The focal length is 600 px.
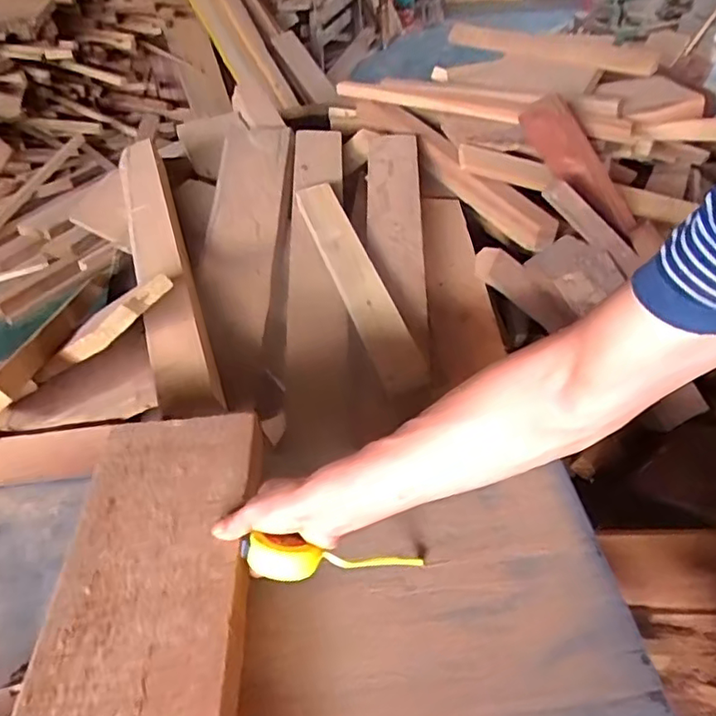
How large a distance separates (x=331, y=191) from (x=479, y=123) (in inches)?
17.69

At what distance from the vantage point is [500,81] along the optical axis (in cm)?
162.0

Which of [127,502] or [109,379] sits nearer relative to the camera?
[127,502]

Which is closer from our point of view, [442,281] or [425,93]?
[442,281]

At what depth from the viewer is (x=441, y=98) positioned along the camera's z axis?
1623 mm

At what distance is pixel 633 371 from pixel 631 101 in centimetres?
135.6

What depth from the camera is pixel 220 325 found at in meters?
1.171

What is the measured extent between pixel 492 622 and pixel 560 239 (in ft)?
3.328

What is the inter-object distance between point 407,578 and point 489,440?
22.5 centimetres

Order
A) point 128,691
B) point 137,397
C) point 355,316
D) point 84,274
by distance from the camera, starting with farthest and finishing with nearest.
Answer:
point 84,274 > point 137,397 > point 355,316 > point 128,691

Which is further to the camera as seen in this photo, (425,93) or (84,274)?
(84,274)

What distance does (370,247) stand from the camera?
128.8 cm

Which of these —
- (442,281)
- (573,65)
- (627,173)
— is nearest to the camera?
(442,281)

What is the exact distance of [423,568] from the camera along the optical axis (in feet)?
2.011

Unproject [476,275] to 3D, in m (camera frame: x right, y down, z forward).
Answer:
(0.269, -0.187, 1.351)

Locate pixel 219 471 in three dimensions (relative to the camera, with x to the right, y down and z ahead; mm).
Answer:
(-153, 125, 658)

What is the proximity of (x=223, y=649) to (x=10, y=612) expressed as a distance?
25.6 cm

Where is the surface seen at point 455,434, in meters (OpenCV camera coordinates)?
(0.076, 0.060, 0.467)

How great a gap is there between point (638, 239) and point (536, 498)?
0.944 m

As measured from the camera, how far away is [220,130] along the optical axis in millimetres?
1709

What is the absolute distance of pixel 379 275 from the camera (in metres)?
1.228

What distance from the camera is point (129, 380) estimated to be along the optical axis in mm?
1246

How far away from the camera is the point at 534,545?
2.052 ft
